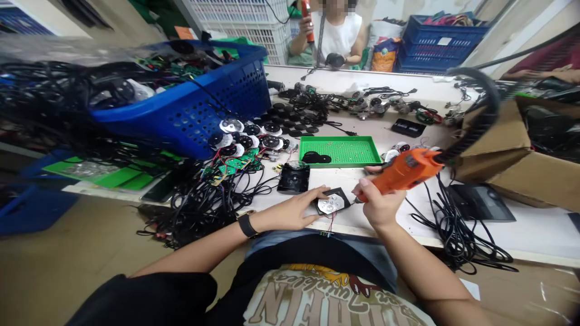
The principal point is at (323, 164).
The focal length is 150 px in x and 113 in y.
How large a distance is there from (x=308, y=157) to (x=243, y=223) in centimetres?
27.7

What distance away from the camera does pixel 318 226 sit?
336 mm

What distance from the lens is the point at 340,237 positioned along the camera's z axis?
426 millimetres

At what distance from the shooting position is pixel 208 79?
324 millimetres

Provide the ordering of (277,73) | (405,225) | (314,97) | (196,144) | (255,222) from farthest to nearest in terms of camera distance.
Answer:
(277,73) → (314,97) → (196,144) → (405,225) → (255,222)

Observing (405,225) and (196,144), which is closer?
(405,225)

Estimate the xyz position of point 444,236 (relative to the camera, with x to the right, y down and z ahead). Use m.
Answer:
(0.260, 0.206, 0.314)

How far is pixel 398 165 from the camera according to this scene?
6.85 inches

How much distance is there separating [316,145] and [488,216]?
0.489m

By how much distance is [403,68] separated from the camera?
1768 millimetres

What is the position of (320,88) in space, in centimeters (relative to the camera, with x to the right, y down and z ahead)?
(-1.8, -55.1, 79.8)

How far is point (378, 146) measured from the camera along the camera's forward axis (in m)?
0.504

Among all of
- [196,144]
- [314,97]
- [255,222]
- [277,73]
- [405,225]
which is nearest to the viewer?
[255,222]

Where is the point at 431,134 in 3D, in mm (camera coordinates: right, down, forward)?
(384, -143, 521)

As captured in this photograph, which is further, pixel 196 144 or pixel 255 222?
pixel 196 144

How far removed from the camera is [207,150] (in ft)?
1.403

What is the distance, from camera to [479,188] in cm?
34.8

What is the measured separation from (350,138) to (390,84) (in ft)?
2.125

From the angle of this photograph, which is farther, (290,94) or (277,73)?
(277,73)

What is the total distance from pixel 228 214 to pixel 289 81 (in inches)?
36.51

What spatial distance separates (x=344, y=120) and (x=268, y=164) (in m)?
0.391

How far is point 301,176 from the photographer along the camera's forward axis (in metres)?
0.412

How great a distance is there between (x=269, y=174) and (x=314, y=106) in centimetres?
45.2
